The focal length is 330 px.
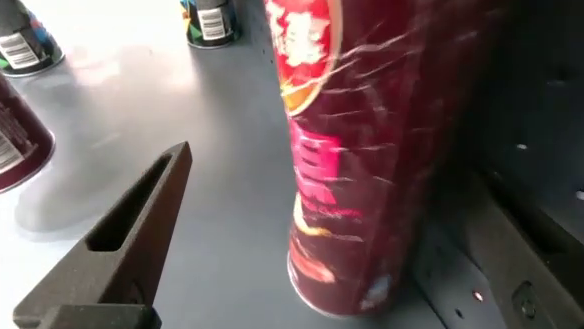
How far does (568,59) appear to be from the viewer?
0.275 feet

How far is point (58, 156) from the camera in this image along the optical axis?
0.925 feet

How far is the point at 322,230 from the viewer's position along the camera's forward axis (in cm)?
12.7

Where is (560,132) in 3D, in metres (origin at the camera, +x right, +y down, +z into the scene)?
(0.077, -0.009, 0.092)

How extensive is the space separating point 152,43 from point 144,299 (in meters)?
0.413

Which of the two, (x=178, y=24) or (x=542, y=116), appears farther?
(x=178, y=24)

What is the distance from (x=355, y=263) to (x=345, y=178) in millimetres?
51

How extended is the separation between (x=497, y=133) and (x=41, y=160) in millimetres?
254

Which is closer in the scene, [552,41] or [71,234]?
[552,41]

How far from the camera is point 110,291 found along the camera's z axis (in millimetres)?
69

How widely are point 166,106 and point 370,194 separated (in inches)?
10.94

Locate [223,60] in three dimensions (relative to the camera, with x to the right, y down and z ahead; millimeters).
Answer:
(-81, -123, 387)

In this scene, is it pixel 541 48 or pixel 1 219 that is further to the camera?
pixel 1 219

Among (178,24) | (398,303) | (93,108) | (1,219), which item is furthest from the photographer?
(178,24)

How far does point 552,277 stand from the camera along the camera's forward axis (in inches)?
2.73

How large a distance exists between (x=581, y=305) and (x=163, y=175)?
0.106m

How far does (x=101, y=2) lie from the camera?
0.526 m

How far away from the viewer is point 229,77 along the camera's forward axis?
36.3 cm

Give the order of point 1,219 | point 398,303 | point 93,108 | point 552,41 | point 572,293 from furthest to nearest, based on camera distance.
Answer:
point 93,108
point 1,219
point 398,303
point 552,41
point 572,293

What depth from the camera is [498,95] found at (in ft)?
0.340

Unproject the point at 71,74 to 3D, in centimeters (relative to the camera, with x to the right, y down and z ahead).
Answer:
(-25.3, -10.3, 37.5)

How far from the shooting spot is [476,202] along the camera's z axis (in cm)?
10.2

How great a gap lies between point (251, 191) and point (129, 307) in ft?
0.657
